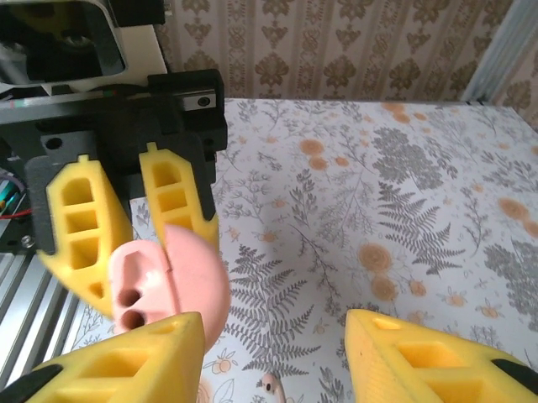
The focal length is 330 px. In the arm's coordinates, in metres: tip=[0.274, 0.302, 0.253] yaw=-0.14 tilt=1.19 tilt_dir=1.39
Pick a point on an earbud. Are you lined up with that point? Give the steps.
Earbud: at (269, 386)
Going straight down, the gripper lands: below the picture
Gap right in the picture ~ 0.017 m
Gap up in the picture ~ 0.041 m
Picture right, in the arm's axes = (cos(yaw), sin(yaw)) = (cos(-0.14), sin(-0.14)) = (0.990, -0.140)
Picture up, in the arm's axes = (-sin(yaw), cos(yaw)) = (0.140, 0.990)
Move = gap right * picture right + gap up * picture up = 0.017 * (0.990, -0.140) + 0.041 * (0.140, 0.990) = (0.023, 0.038) m
New position = tip + move = (0.274, 0.302) + (0.023, 0.038) = (0.297, 0.340) m
Distance to move = sqrt(0.023**2 + 0.038**2) = 0.044 m
Lined up (within 0.02 m)? 0.044 >= 0.02, so no
